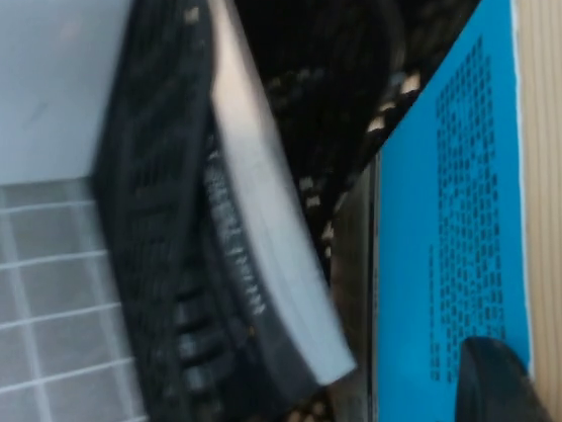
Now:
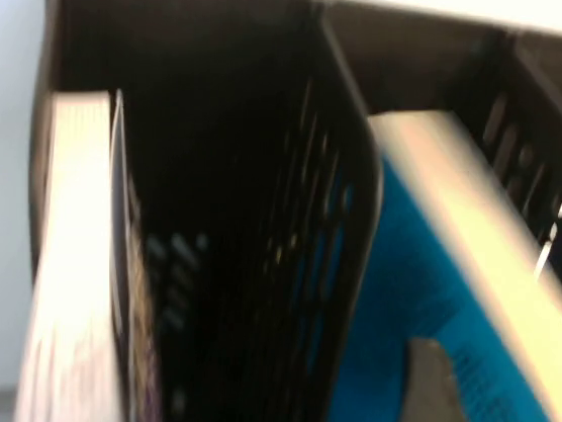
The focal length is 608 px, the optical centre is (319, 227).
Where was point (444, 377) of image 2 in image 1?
on the gripper
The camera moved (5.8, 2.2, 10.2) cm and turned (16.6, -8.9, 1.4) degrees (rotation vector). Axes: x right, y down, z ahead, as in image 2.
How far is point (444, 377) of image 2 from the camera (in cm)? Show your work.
In image 1: it moves with the camera, so can't triangulate
Estimated depth ≈ 9.5 cm
